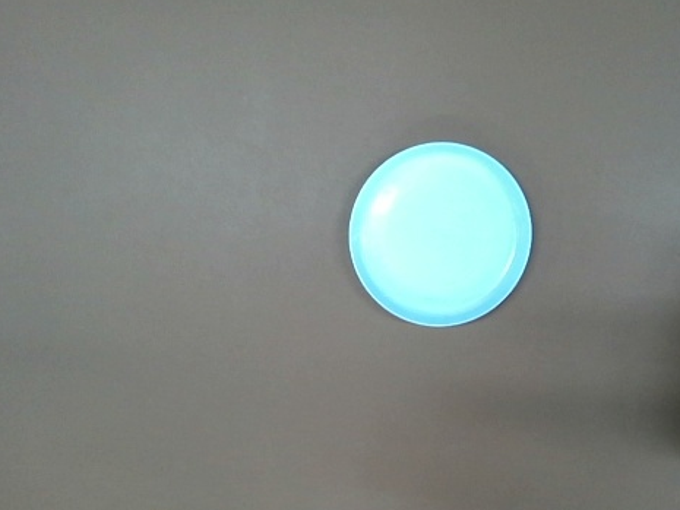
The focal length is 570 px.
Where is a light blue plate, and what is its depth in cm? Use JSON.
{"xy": [439, 217], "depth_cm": 58.6}
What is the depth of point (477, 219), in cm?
58.4
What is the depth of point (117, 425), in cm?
65.9
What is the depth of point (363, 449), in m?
0.641
